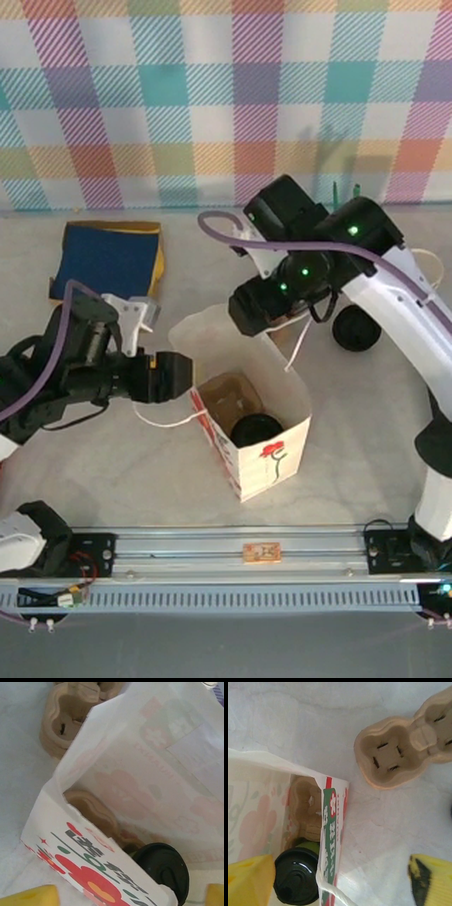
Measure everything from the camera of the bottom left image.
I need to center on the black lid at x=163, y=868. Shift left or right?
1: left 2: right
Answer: 2
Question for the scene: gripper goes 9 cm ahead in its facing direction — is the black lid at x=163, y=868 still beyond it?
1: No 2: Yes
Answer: 2
